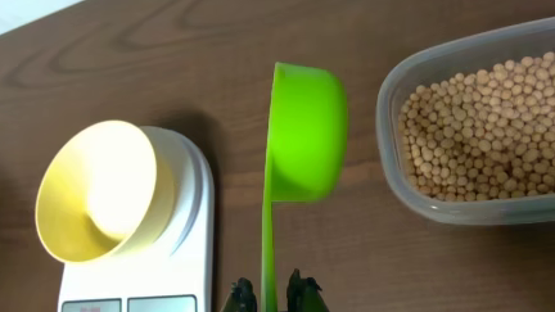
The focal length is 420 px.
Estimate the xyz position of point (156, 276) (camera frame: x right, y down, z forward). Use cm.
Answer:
(-10.1, 10.1, 34.0)

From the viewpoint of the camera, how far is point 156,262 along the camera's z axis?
13.45 inches

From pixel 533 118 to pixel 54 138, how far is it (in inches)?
19.16

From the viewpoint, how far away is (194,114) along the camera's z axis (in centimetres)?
43.0

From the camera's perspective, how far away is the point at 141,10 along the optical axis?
531 mm

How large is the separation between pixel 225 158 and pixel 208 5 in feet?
0.671

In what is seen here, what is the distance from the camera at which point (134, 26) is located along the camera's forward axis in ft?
1.724

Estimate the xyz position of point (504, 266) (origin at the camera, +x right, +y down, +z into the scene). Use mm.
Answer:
(151, 74, 279)

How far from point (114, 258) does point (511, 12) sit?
0.373m

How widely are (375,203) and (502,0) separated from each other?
0.205 metres

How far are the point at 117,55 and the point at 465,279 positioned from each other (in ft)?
1.477

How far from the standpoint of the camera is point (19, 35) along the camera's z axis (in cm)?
61.6

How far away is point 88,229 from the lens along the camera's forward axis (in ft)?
1.160

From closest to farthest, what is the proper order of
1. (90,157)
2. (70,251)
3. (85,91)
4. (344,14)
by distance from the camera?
1. (70,251)
2. (90,157)
3. (344,14)
4. (85,91)

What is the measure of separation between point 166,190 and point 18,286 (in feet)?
0.772

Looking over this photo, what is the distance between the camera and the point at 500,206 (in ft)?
0.744

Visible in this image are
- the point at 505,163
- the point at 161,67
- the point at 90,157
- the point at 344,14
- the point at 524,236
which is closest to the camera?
the point at 505,163

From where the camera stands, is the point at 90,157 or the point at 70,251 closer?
the point at 70,251

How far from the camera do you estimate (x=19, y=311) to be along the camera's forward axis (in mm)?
406

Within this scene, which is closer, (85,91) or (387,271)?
(387,271)

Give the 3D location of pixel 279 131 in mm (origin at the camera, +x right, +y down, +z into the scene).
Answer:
(0, -7, 119)

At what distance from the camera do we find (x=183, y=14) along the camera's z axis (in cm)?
50.1

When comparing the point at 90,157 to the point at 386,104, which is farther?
the point at 90,157
